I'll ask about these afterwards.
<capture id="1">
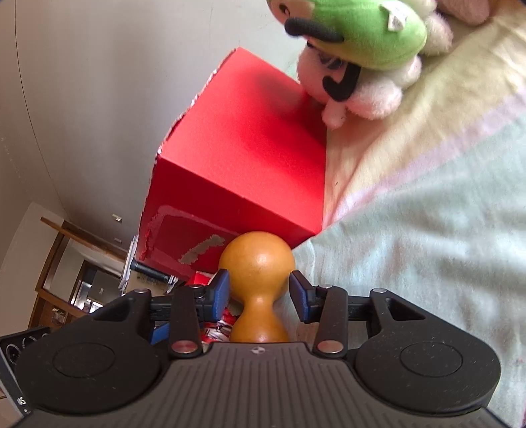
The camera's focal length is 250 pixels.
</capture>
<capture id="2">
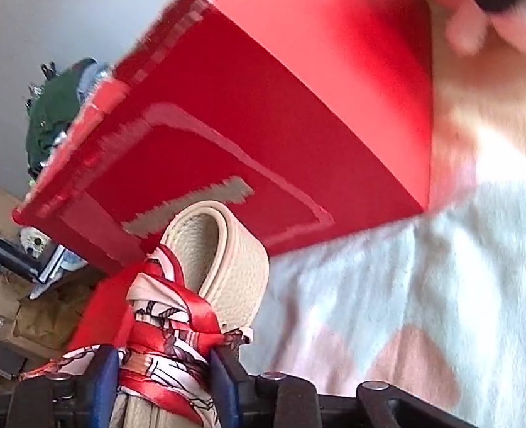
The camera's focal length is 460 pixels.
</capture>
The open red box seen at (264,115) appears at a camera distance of 187 millimeters.
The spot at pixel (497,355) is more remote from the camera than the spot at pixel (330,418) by 53 millimeters.
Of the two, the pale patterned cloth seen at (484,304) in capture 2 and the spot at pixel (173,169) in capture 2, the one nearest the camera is the pale patterned cloth seen at (484,304) in capture 2.
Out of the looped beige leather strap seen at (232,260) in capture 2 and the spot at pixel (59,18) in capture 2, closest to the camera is the looped beige leather strap seen at (232,260) in capture 2.
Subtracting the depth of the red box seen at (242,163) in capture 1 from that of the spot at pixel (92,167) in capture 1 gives 1042 millimeters.
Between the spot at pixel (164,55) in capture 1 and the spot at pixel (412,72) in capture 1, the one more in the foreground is the spot at pixel (412,72) in capture 1.
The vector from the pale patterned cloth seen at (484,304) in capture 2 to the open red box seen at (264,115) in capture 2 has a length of 112 millimeters.
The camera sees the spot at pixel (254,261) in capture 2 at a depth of 157 millimeters.
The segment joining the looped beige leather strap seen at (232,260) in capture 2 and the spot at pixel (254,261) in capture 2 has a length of 11 millimeters.
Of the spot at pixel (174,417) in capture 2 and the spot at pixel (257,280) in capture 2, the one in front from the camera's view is the spot at pixel (174,417) in capture 2.
